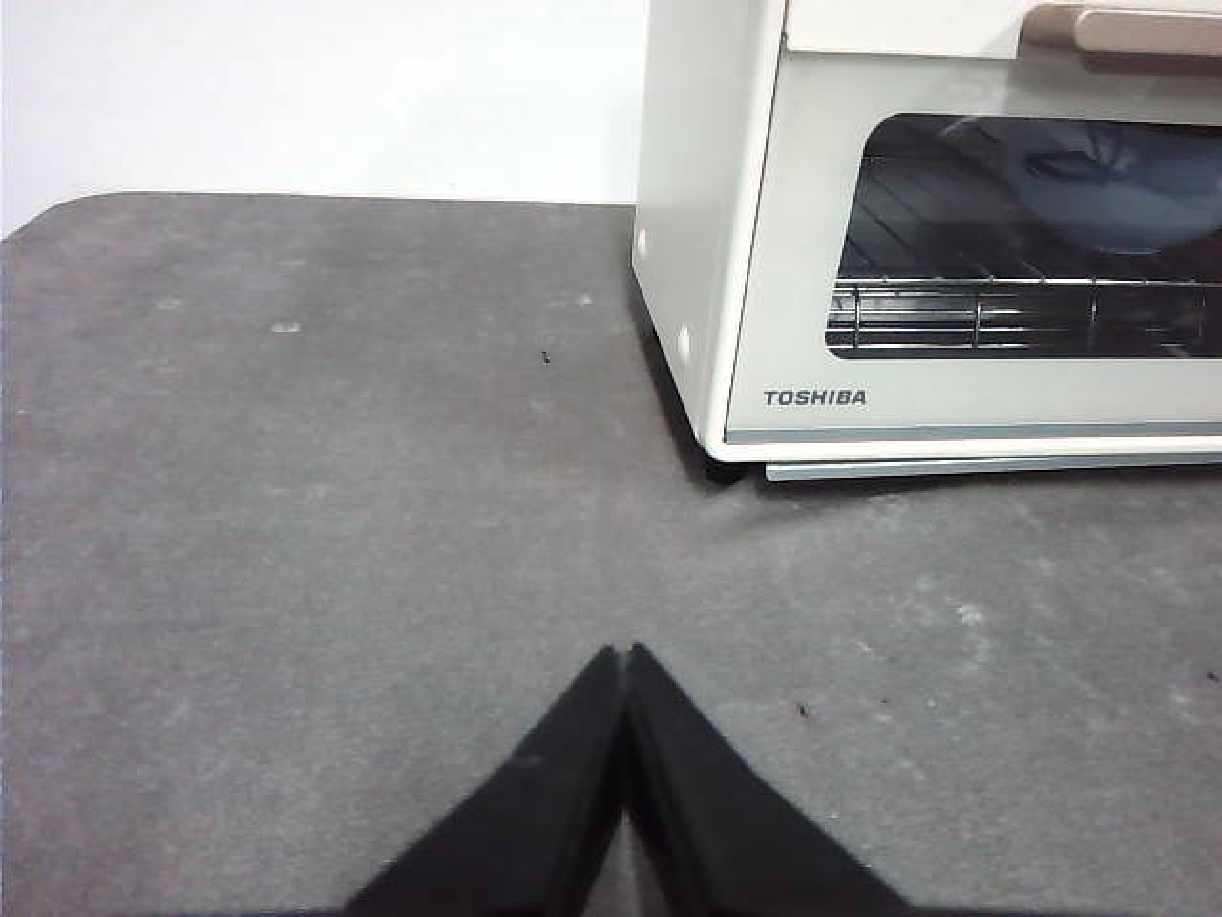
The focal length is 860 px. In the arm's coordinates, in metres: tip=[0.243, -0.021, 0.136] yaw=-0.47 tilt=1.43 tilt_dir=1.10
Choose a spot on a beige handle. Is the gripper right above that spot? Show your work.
Beige handle: at (1146, 29)
Spot straight below the gripper: below the image
Offset right in the image ≈ 0.142 m
Offset up in the image ≈ 0.178 m
Image right, in the arm's axes = (cos(yaw), sin(yaw)) = (cos(-0.47), sin(-0.47)) = (0.892, -0.453)
Image up, in the arm's axes = (-sin(yaw), cos(yaw)) = (0.453, 0.892)
Move = offset right × image right + offset up × image up = 0.142 × (0.892, -0.453) + 0.178 × (0.453, 0.892) = (0.207, 0.094) m
New position = tip + move = (0.243, -0.021) + (0.207, 0.094) = (0.450, 0.073) m
Distance to move = √(0.207² + 0.094²) = 0.227 m
Lined up (within 0.02 m)? 0.227 ≥ 0.02, so no
